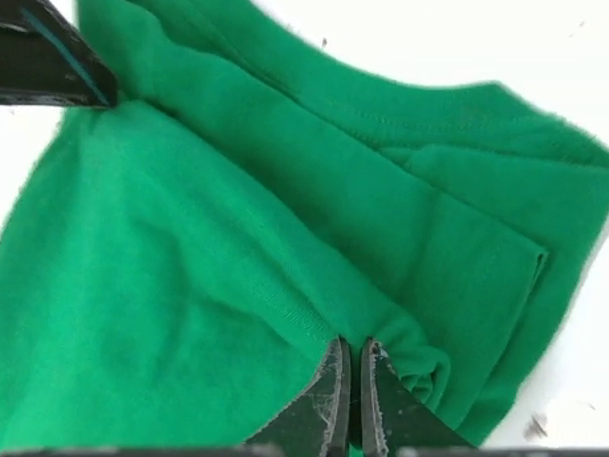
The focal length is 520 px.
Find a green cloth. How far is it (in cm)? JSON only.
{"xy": [271, 201], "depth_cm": 17.6}
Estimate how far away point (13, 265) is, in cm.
21.1
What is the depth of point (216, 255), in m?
0.18
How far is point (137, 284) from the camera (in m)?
0.19
